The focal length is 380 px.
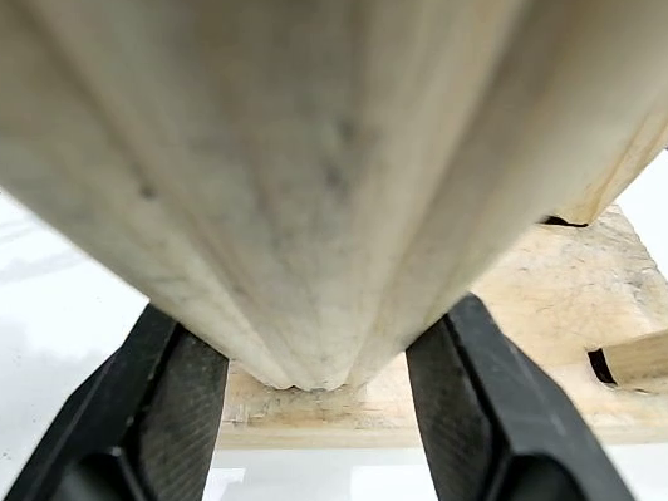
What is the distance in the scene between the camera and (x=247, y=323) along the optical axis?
0.212 ft

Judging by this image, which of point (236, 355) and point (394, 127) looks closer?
point (394, 127)

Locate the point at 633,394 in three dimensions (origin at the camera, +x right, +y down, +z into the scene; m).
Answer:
(0.107, 0.052, 0.139)

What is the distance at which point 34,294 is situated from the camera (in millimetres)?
153

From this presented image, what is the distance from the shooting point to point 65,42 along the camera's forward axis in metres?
0.04

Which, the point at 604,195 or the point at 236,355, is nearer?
the point at 236,355

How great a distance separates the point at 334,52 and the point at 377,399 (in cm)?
10.2

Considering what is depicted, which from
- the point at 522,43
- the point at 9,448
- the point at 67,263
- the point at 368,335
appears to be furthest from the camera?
the point at 67,263

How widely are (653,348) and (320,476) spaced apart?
0.12 m

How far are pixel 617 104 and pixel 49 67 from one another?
0.06m

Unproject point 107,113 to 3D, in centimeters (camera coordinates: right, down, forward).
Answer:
(-2.4, -1.5, 4.0)

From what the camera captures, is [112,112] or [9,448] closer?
[112,112]

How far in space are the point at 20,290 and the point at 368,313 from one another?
16.3cm

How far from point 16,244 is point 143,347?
15.1 centimetres

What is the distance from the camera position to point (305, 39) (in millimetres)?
37

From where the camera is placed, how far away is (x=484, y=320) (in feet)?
0.23

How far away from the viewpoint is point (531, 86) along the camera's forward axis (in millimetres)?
41

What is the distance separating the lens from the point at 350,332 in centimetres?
6.7

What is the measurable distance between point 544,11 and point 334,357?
0.06 metres

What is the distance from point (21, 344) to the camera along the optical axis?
0.14 meters

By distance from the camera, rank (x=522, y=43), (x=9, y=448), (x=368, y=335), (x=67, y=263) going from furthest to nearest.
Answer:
(x=67, y=263) → (x=9, y=448) → (x=368, y=335) → (x=522, y=43)

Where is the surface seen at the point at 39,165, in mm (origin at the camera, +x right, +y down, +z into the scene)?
(-33, -10, 42)

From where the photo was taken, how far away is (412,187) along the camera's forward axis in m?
0.05
